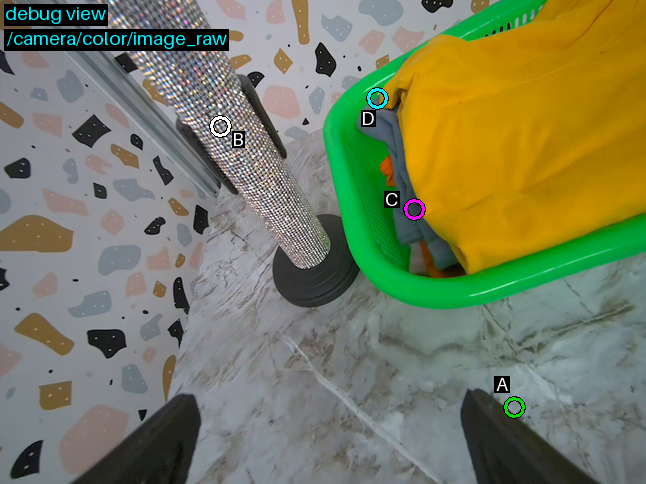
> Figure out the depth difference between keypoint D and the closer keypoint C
The gap is 6.1 cm.
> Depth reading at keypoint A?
Close to 17.9 cm.
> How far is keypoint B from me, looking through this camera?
14.4 cm from the camera.
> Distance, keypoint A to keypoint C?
They're about 15.0 cm apart.
